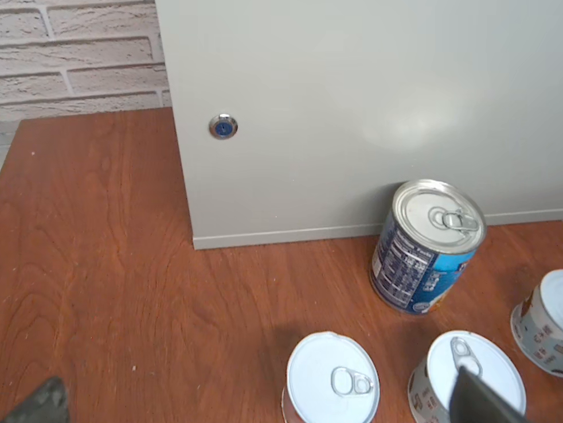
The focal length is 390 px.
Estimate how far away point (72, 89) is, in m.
0.638
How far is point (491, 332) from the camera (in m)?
0.408
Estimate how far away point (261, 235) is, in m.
0.465
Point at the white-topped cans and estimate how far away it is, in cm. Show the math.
Pixel: (331, 389)
Endpoints: (284, 387), (379, 403)
Span in pixels = √((379 - 284)² + (403 - 387)²) = 96 px
Physical span ≈ 7.5 cm
Depth = focal length × physical span / span in pixels = 390 × 7.5 / 96 = 30.5 cm
